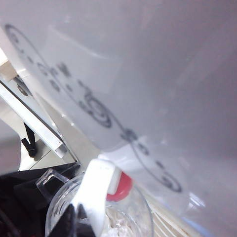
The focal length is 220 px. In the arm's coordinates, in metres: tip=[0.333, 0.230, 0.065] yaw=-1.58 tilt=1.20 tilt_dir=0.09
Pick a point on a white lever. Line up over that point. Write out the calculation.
White lever: at (94, 189)
Going straight down, the gripper lands at: (75, 206)
Offset right in the image ≈ 0.008 m
Offset up in the image ≈ 0.007 m
Image right, in the arm's axes = (cos(yaw), sin(yaw)) = (cos(-1.58), sin(-1.58)) = (-0.009, -1.000)
Image up, in the arm's axes = (-sin(yaw), cos(yaw)) = (1.000, -0.009)
Move = offset right × image right + offset up × image up = 0.008 × (-0.009, -1.000) + 0.007 × (1.000, -0.009) = (0.007, -0.008) m
Goal = tip + move = (0.333, 0.230) + (0.007, -0.008) = (0.340, 0.222) m
Length of the move = √(0.007² + (-0.008)²) = 0.011 m
Already lined up (within 0.02 m)? 0.011 < 0.02, so yes
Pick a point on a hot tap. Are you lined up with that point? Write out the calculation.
Hot tap: at (121, 186)
Going straight down, the gripper lands at: (75, 206)
Offset right in the image ≈ 0.016 m
Offset up in the image ≈ 0.018 m
Image right, in the arm's axes = (cos(yaw), sin(yaw)) = (cos(-1.58), sin(-1.58)) = (-0.009, -1.000)
Image up, in the arm's axes = (-sin(yaw), cos(yaw)) = (1.000, -0.009)
Move = offset right × image right + offset up × image up = 0.016 × (-0.009, -1.000) + 0.018 × (1.000, -0.009) = (0.018, -0.016) m
Goal = tip + move = (0.333, 0.230) + (0.018, -0.016) = (0.351, 0.214) m
Length of the move = √(0.018² + (-0.016)²) = 0.024 m
Lined up (within 0.02 m)? 0.024 ≥ 0.02, so no
